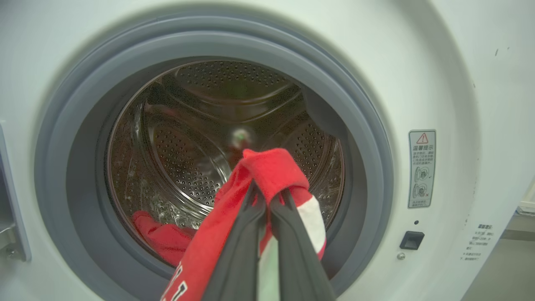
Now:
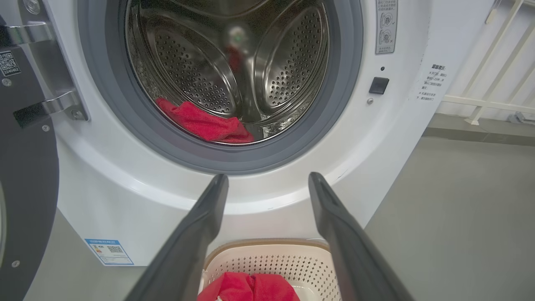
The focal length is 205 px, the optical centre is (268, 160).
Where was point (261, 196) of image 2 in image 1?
out of view
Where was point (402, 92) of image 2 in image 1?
[441, 251]
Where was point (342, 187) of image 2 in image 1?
out of view
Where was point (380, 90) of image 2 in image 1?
[414, 244]
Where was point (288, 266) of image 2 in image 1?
out of view
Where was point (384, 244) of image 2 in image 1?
out of view
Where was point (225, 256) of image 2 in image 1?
out of view
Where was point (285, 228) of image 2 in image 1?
out of view
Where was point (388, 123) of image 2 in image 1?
[423, 285]
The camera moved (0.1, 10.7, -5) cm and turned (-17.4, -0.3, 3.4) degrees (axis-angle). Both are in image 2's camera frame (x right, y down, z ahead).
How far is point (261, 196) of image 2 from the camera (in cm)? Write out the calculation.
Same point in image 1: out of view, so can't triangulate
Estimated depth ≈ 39.4 cm
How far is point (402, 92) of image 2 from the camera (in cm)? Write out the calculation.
Same point in image 1: (441, 251)
Lens distortion: too large to triangulate
Estimated depth ≈ 26.4 cm
